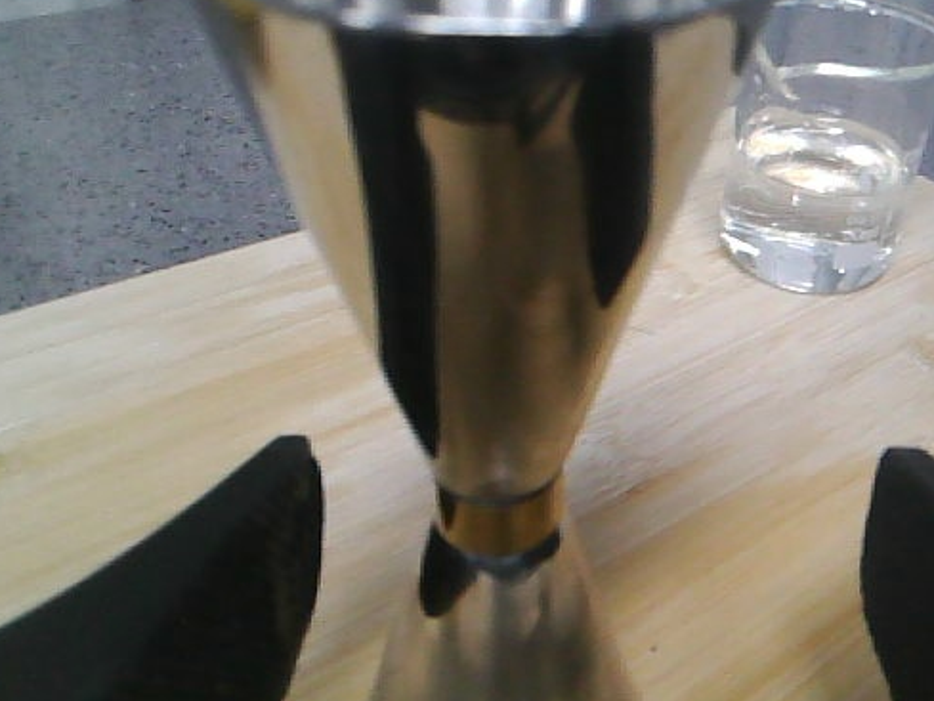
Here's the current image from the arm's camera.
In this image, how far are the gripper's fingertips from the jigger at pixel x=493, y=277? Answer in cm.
5.4 cm

